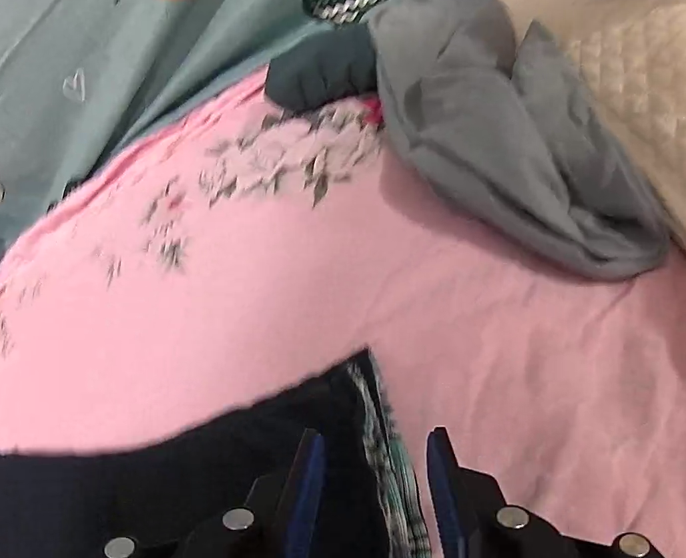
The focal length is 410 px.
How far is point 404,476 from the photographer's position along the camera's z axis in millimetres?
158

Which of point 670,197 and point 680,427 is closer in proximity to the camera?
point 680,427

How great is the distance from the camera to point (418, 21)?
0.359 meters

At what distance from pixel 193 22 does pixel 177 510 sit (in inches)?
22.49

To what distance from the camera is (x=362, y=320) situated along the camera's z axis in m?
0.232

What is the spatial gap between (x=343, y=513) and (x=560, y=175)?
0.731ft

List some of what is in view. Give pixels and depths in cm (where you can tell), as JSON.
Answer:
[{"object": "teal patterned sheet", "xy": [49, 36]}, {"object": "grey garment", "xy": [504, 135], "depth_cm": 22.4}, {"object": "pants", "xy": [169, 502]}]

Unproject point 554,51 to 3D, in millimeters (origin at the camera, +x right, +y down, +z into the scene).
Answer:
(157, -185, 254)

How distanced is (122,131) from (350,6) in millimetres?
384

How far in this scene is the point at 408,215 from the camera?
27.5 centimetres

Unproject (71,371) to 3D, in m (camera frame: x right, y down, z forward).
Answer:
(-0.278, 0.081, 0.342)

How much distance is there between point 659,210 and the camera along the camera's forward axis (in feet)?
0.597

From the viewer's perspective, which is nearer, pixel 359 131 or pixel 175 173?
pixel 359 131

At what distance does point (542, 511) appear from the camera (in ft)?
0.422

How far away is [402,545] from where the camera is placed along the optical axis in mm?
133

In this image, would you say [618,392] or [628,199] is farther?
[628,199]

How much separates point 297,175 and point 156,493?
10.75 inches

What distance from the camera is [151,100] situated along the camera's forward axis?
536 millimetres
